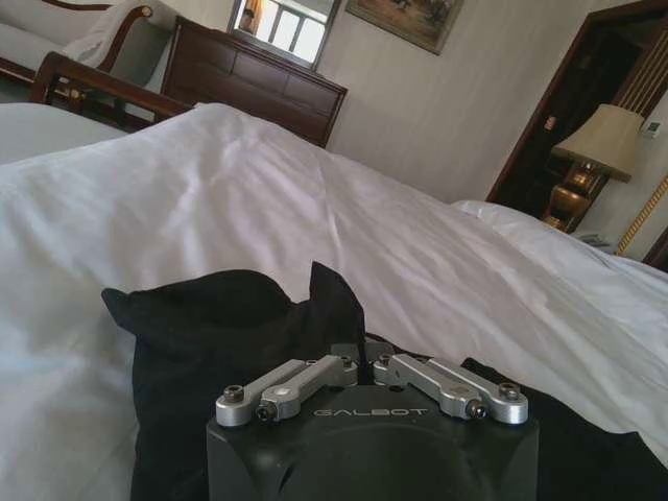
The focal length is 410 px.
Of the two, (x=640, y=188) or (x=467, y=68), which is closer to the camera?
(x=640, y=188)

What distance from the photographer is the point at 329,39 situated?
10.225 feet

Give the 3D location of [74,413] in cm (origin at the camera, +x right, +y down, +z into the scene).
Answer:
(-12.6, 7.6, 19.6)

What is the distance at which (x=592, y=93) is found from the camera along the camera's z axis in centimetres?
316.8

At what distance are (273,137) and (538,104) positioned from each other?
121.21 inches

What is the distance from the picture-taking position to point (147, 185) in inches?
19.20

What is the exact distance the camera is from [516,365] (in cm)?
48.0

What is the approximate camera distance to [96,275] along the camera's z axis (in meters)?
0.30

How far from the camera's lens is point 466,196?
145.42 inches

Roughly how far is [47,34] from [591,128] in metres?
3.54

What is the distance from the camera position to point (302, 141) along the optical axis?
132.6 centimetres

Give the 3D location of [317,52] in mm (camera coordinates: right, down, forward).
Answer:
(-140, -1542, 3103)

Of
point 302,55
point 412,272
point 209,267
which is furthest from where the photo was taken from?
point 302,55

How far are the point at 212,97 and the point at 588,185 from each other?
240.7 cm

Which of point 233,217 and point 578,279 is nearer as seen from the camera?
point 233,217

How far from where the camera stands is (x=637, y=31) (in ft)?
9.40

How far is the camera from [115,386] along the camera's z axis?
22.1 centimetres

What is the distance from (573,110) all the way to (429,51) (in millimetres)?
1254

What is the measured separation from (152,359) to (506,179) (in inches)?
146.73

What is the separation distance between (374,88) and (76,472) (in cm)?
344.6

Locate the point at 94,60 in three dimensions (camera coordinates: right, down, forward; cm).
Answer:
(-142.6, -115.9, 240.8)

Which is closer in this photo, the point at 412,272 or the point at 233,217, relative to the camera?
the point at 233,217

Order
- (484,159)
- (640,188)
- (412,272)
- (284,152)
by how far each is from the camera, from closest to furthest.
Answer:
(412,272) < (284,152) < (640,188) < (484,159)
